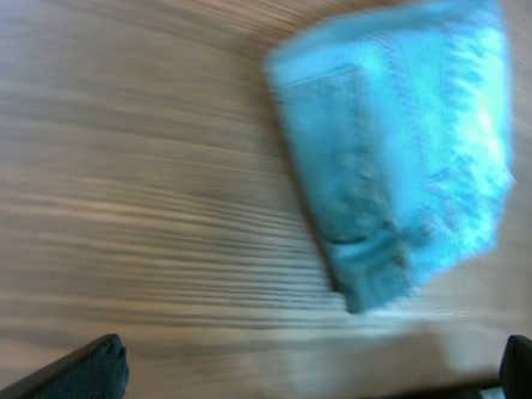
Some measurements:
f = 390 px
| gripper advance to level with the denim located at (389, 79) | 20.4 cm |
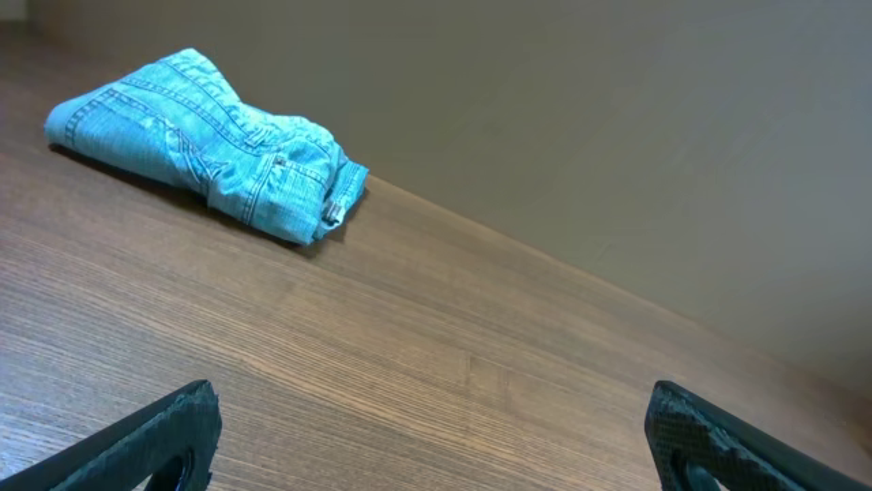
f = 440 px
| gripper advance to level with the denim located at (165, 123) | 32.0 cm |
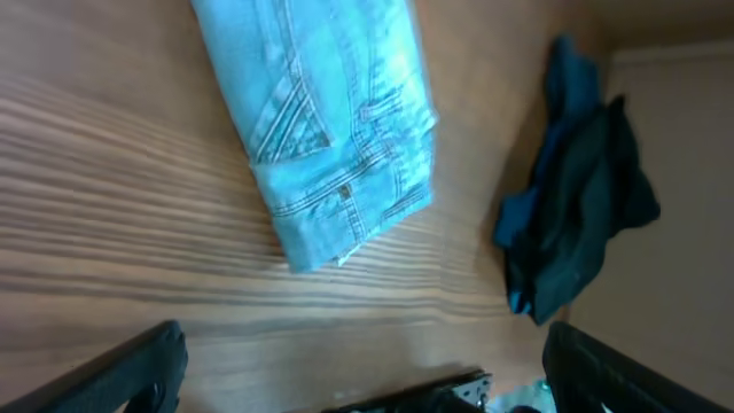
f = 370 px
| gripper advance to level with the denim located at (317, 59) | 20.8 cm |
